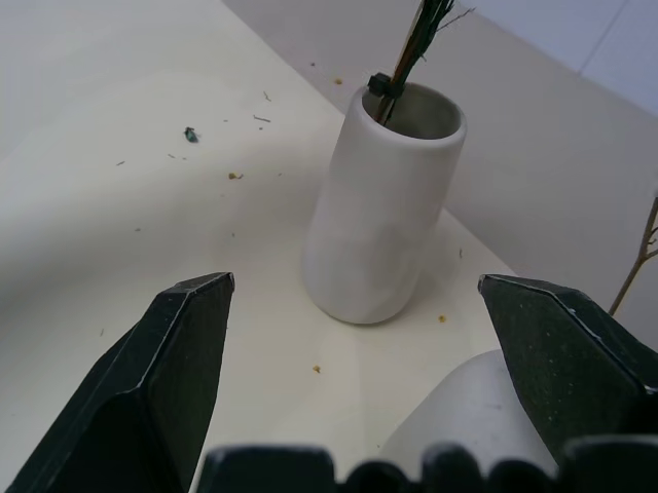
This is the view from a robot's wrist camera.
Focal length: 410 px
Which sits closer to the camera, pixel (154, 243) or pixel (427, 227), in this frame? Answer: pixel (427, 227)
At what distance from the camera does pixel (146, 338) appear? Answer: around 65 millimetres
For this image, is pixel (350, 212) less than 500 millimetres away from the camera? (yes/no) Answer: yes
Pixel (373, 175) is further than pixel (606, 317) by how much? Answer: around 131 millimetres
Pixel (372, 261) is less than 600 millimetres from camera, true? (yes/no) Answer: yes
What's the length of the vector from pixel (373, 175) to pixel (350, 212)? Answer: around 30 millimetres
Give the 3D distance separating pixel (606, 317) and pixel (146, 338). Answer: around 78 millimetres
